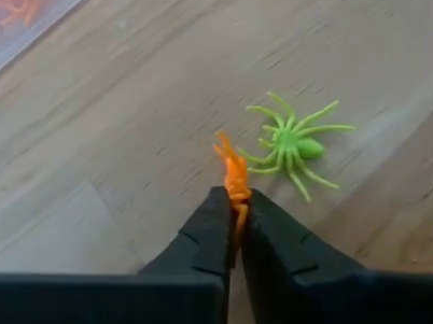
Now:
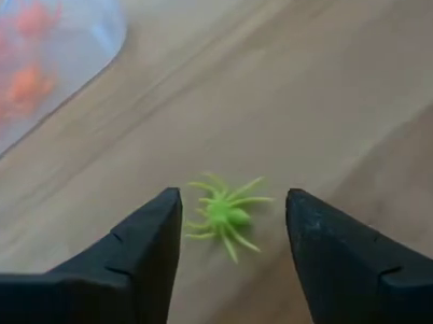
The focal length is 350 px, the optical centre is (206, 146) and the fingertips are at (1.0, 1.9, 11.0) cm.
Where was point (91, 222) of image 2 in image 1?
[123, 157]
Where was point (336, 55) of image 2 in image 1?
out of view
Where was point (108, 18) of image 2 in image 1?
out of view
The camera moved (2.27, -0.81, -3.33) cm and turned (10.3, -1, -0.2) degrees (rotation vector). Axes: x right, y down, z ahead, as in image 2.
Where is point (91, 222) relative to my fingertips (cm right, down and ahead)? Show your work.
In image 1: (123, 157)
Lens distortion: small
Corrected for the turn = (123, 157) rotated by (-10.3, 1, 0.2) degrees = (128, 221)
Parallax in x = 128 - 91 = 37 px
Pixels from centre = 128 - 206 = -78 px
Depth = (focal length * move right - pixels from centre * move ahead) / parallax = (350 * 2.27 - (-78) * (-3.33)) / 37 = (794.5 - 259.74) / 37 = 534.76 / 37 = 14.5 cm
Right of the camera = (x - centre x) * depth / focal length = (91 - 206) * 14.5 / 350 = -4.8 cm
Down from the camera = (y - centre y) * depth / focal length = (222 - 146) * 14.5 / 350 = 3.1 cm
Offset = (right, down, depth) - fingertips = (-4.8, 3.1, 14.5) - (1.0, 1.9, 11.0) = (-5.8, 1.2, 3.5) cm
Between the fingers? no
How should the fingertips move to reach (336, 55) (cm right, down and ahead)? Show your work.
In image 1: out of view, so can't triangulate
Depth by eye ≈ 14.6 cm
Right of the camera = (x - centre x) * depth / focal length = (336 - 206) * 14.6 / 350 = 5.4 cm
Down from the camera = (y - centre y) * depth / focal length = (55 - 146) * 14.6 / 350 = -3.8 cm
Offset = (right, down, depth) - fingertips = (5.4, -3.8, 14.6) - (1.0, 1.9, 11.0) = (4.4, -5.7, 3.6) cm
Between the fingers? no
